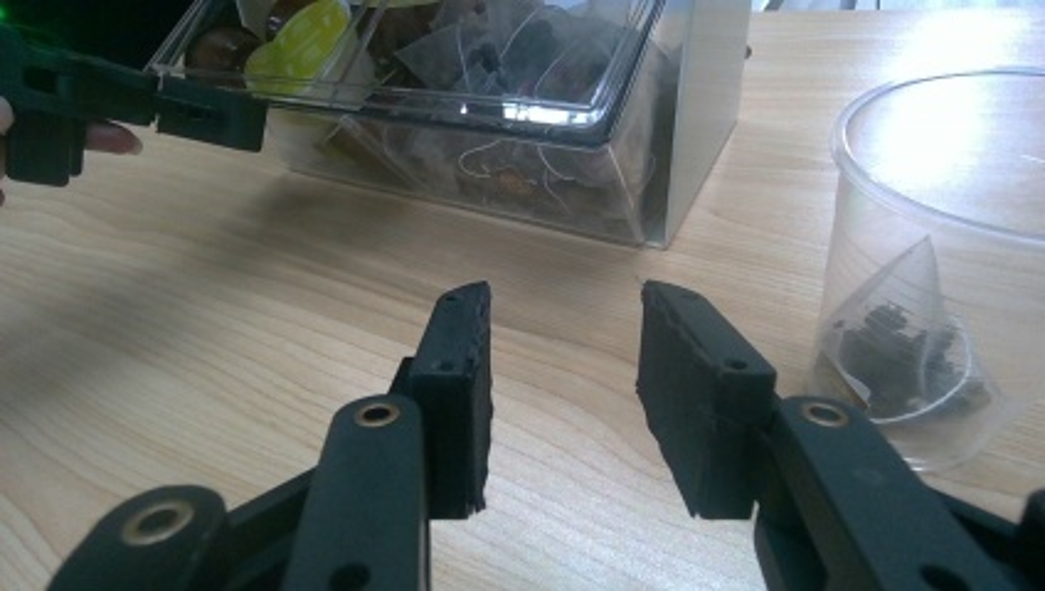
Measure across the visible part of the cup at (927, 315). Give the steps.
Physical size: about 11.0 cm
Edges: (927, 77), (927, 469)
Size in the image = 469 - 77 = 392 px
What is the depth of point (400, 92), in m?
0.215
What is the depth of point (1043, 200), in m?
0.131
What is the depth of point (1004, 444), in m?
0.157
